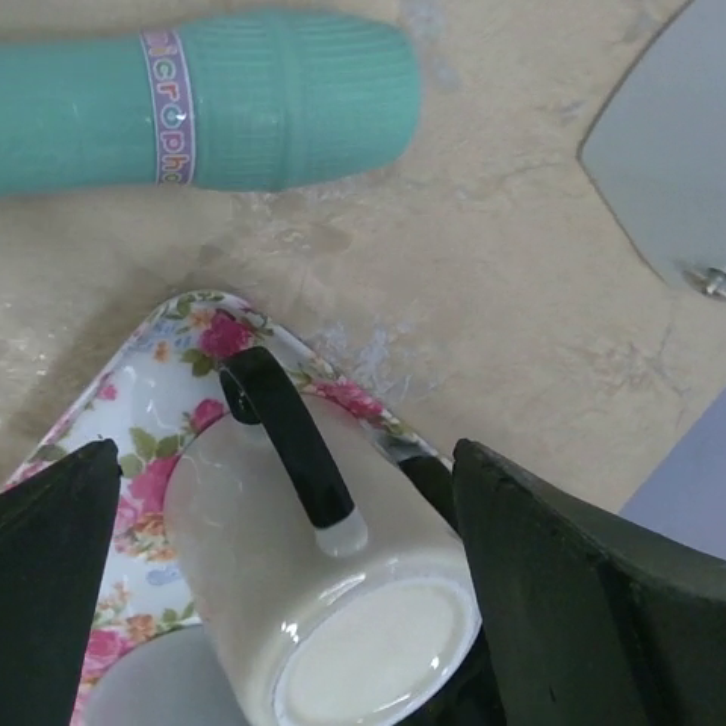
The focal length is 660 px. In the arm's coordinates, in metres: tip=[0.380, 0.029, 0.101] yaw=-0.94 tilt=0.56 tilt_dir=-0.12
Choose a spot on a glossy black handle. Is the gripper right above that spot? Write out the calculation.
Glossy black handle: at (262, 397)
Spot straight below the gripper: (182, 356)
Offset right in the picture ≈ 0.012 m
Offset up in the picture ≈ 0.001 m
Picture right, in the arm's axes = (cos(yaw), sin(yaw)) = (cos(-0.94), sin(-0.94)) = (0.590, -0.808)
Picture up, in the arm's axes = (-sin(yaw), cos(yaw)) = (0.808, 0.590)
Move = offset right · picture right + offset up · picture up = 0.012 · (0.590, -0.808) + 0.001 · (0.808, 0.590) = (0.008, -0.009) m
Target = tip + move = (0.380, 0.029) + (0.008, -0.009) = (0.388, 0.020) m
Distance to move = √(0.008² + (-0.009)²) = 0.012 m
Lined up (within 0.02 m)? 0.012 < 0.02, so yes
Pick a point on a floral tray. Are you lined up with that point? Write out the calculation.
Floral tray: at (152, 401)
Spot straight below the gripper: (182, 356)
Offset right in the picture ≈ -0.010 m
Offset up in the picture ≈ -0.016 m
Picture right, in the arm's axes = (cos(yaw), sin(yaw)) = (cos(-0.94), sin(-0.94)) = (0.590, -0.808)
Picture up, in the arm's axes = (-sin(yaw), cos(yaw)) = (0.808, 0.590)
Move = offset right · picture right + offset up · picture up = -0.010 · (0.590, -0.808) + (-0.016) · (0.808, 0.590) = (-0.019, -0.001) m
Target = tip + move = (0.380, 0.029) + (-0.019, -0.001) = (0.361, 0.028) m
Distance to move = √((-0.019)² + (-0.001)²) = 0.019 m
Lined up (within 0.02 m)? 0.019 < 0.02, so yes
